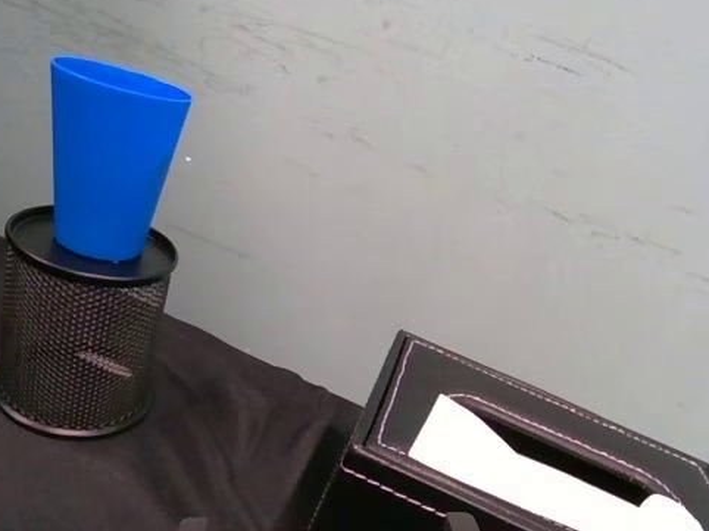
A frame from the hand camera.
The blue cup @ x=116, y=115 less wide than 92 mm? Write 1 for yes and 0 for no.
1

